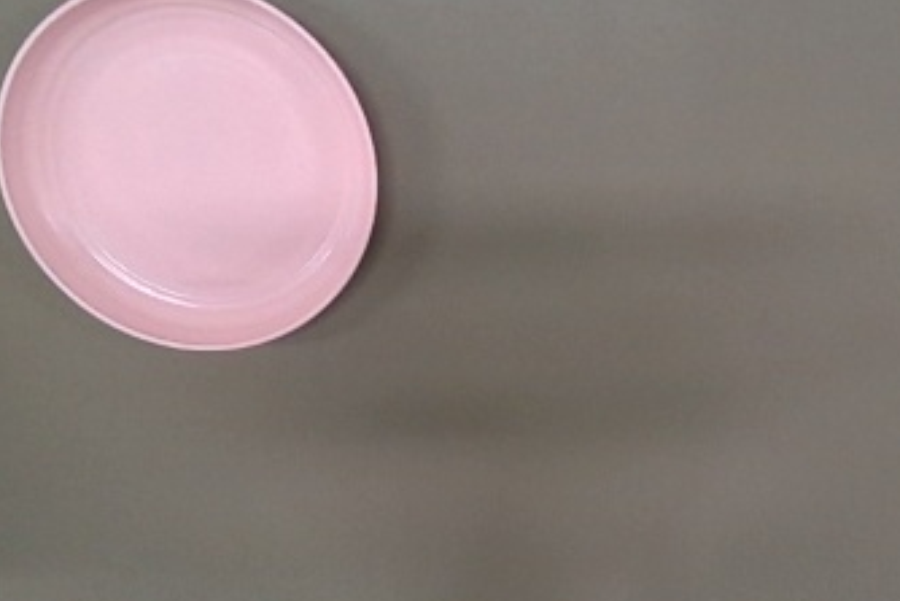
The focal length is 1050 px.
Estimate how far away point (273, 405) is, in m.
0.620
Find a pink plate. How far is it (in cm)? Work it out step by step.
Pixel: (184, 144)
Endpoints: (45, 22), (327, 304)
Span in the image = sqrt((327 - 45)^2 + (304 - 22)^2) = 399 px
Actual span: about 19.8 cm
Distance = focal length * actual span / span in the image = 1050 * 19.8 / 399 = 52.1 cm
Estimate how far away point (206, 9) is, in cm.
53.3
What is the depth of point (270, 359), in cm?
60.9
